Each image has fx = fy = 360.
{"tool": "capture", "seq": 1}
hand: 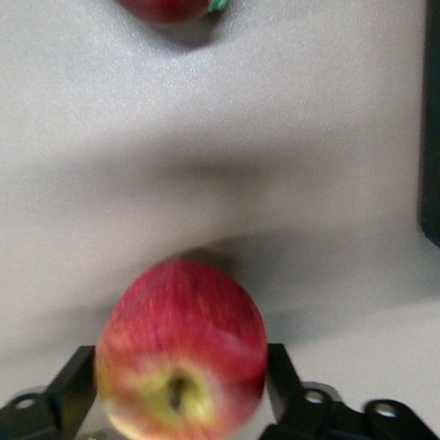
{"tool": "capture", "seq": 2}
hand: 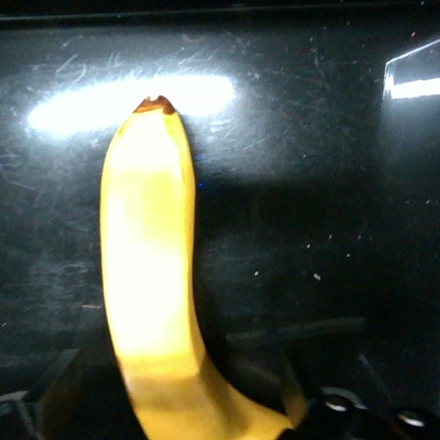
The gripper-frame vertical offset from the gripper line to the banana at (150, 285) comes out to 4 centimeters up.
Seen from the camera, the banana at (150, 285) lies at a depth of 13 centimeters.
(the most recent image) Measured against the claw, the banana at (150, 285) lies left.
